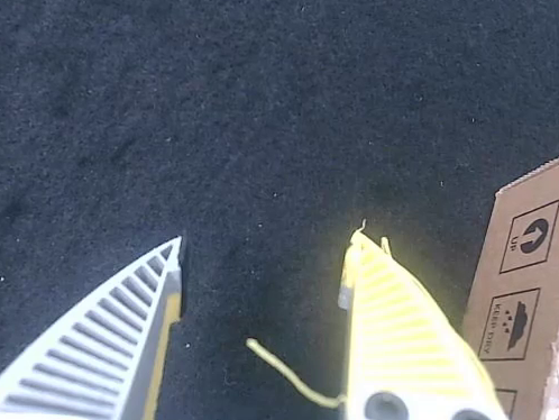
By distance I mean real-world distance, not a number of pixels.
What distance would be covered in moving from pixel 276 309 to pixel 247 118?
0.070 m

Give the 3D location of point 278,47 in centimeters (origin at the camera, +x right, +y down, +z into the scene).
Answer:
(0.0, -6.5, 20.1)

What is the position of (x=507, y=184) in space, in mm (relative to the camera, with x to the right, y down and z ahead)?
(89, -10, 206)

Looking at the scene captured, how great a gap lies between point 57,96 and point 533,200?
167mm

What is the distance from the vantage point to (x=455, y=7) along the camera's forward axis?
22.7cm

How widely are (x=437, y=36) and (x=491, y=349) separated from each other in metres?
0.130

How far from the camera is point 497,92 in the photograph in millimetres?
218

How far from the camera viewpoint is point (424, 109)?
8.18 inches

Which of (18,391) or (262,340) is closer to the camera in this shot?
(18,391)

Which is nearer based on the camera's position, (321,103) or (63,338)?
(63,338)

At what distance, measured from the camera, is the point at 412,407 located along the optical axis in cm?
8.0

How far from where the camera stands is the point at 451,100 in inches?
8.34

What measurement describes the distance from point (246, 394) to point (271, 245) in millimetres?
48

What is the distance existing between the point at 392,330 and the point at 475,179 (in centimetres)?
12.0

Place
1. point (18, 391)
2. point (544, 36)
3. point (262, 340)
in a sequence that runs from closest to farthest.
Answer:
point (18, 391)
point (262, 340)
point (544, 36)

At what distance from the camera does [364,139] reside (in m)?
0.198

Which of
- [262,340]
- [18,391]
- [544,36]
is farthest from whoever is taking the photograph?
[544,36]

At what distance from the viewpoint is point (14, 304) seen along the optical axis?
154 mm

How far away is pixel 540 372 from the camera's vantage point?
0.451 feet

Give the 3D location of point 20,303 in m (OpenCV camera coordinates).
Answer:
(-0.080, 0.029, 0.155)

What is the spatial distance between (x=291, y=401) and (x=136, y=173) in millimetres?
91

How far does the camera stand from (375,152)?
19.7 cm

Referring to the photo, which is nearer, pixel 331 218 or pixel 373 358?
pixel 373 358
